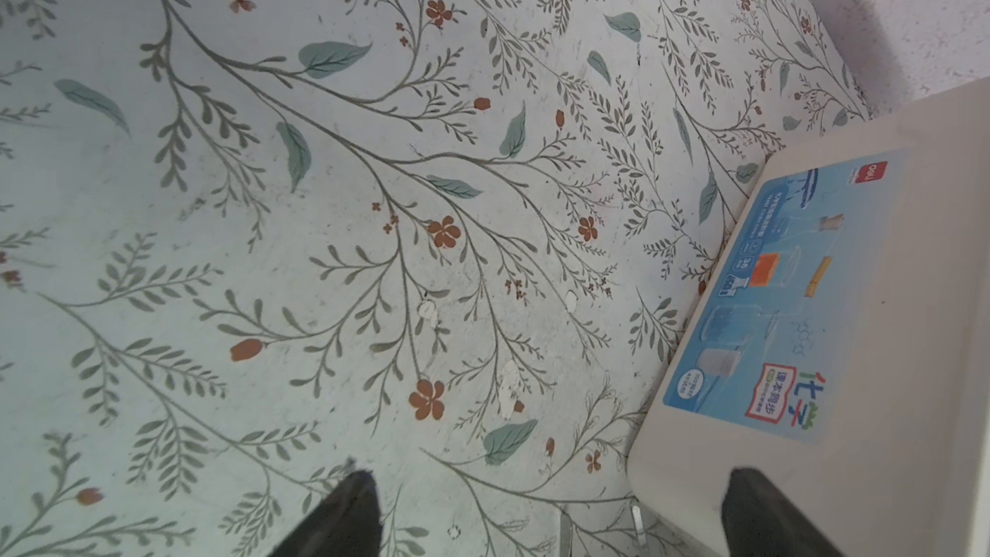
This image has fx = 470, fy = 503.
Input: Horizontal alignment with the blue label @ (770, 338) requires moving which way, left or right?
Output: The answer is right.
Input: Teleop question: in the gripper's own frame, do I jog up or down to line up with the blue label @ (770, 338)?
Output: It's down.
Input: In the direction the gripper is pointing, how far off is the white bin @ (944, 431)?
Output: The white bin @ (944, 431): 5.8 cm.
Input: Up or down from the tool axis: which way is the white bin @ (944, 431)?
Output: It's down.
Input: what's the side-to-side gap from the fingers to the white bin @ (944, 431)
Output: 14.1 cm to the right or so.
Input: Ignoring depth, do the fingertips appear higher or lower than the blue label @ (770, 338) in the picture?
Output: In the picture, the fingertips appear lower than the blue label @ (770, 338).
